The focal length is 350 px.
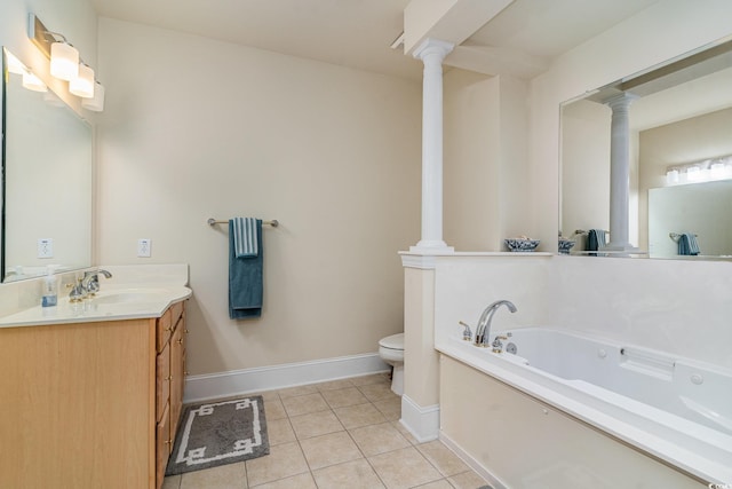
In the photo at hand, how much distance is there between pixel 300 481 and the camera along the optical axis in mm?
1682

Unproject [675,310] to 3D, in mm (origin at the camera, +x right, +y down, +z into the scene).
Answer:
(1575, 338, 1802)

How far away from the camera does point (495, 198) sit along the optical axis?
2.58m

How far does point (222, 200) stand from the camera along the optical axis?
2.63 metres

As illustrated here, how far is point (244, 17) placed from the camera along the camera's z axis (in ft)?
7.68

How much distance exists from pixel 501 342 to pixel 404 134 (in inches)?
78.4

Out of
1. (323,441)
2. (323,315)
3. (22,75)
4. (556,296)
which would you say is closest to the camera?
(22,75)

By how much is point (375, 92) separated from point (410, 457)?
2754mm

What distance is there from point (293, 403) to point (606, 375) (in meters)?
1.98

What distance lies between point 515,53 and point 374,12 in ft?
3.27

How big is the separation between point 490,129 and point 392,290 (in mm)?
1532

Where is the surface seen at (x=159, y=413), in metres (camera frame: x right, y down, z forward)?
(-0.87, 0.72, 1.50)

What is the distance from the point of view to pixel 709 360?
5.45 ft

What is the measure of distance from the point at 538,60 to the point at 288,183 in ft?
6.65

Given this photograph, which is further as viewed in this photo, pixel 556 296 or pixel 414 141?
pixel 414 141

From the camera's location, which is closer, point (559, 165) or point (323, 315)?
point (559, 165)

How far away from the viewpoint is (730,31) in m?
1.64

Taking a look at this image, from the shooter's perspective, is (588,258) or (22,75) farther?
(588,258)

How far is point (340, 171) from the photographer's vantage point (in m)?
2.98

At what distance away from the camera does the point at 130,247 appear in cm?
240

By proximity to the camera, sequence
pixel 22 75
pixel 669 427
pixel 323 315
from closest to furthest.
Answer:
pixel 669 427
pixel 22 75
pixel 323 315

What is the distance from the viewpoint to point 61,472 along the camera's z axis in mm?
1320

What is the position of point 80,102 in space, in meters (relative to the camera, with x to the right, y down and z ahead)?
(-1.69, -0.84, 2.10)
